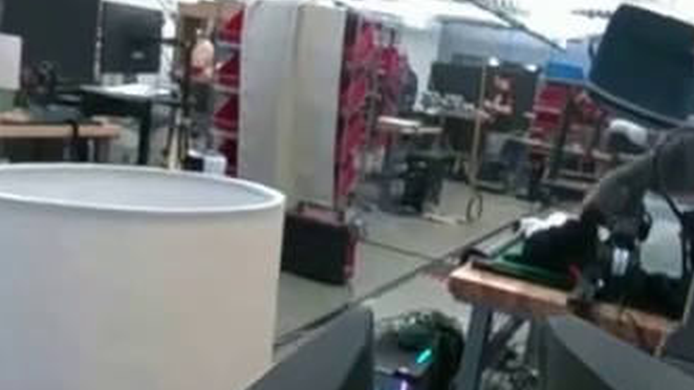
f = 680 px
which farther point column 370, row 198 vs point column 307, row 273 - Point column 370, row 198
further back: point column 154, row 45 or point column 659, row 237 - Point column 154, row 45
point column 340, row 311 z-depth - 12.7 feet
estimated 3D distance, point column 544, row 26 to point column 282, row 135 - 7.4 feet
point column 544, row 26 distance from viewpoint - 17.5 feet
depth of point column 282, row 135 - 16.2 feet
